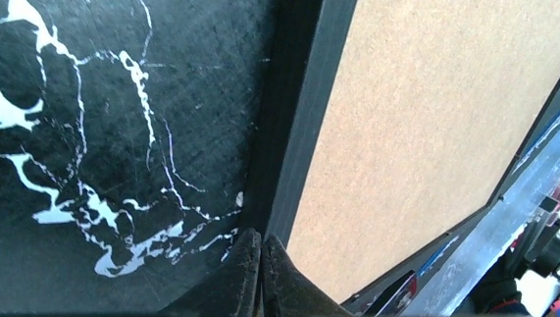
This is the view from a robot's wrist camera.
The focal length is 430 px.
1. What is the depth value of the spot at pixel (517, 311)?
Approx. 45.6 in.
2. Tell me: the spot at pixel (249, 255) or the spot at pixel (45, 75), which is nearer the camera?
The spot at pixel (45, 75).
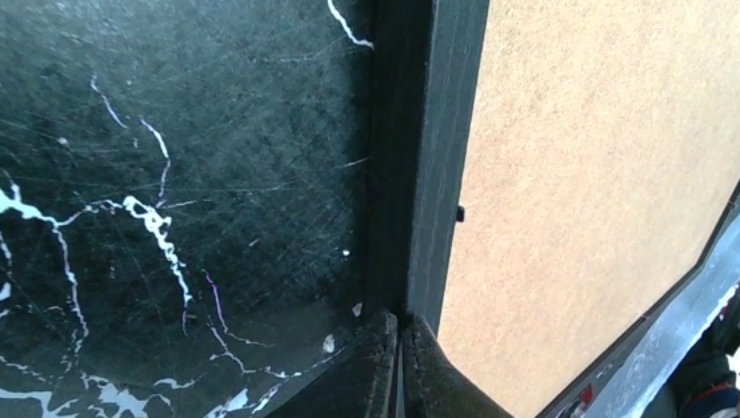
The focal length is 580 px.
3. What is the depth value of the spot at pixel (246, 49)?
Approx. 3.8 in.
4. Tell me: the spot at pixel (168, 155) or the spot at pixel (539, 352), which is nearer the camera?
The spot at pixel (168, 155).
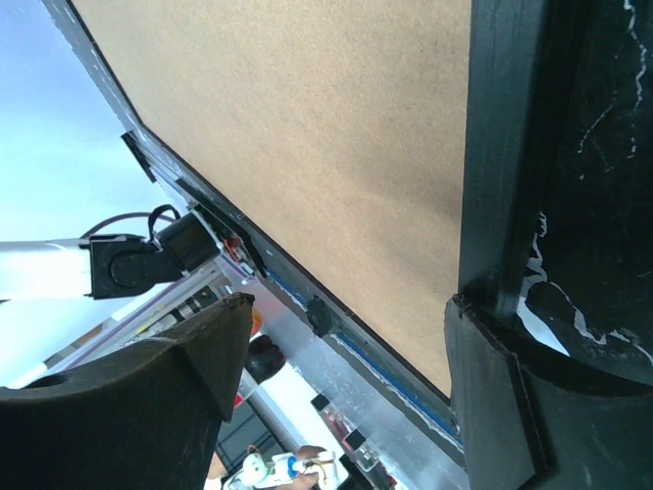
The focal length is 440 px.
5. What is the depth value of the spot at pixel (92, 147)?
Approx. 28.7 in.
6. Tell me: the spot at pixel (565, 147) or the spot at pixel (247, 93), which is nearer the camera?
The spot at pixel (565, 147).
